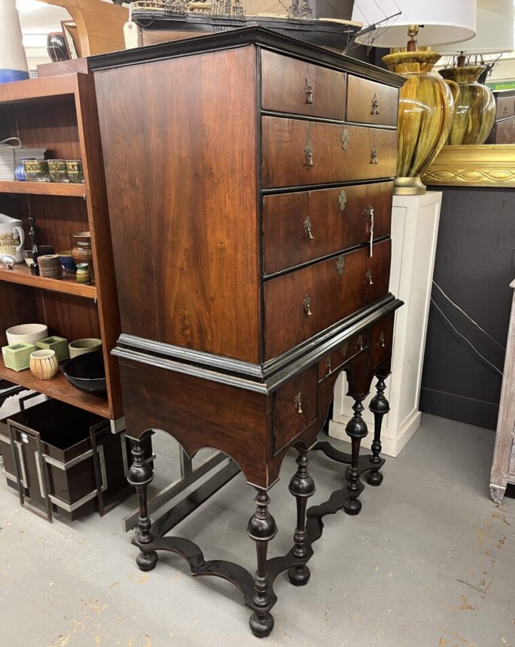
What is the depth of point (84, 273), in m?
1.790
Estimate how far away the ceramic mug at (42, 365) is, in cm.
202.1
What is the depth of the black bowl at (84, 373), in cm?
207.4
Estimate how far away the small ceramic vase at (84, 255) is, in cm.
184.5
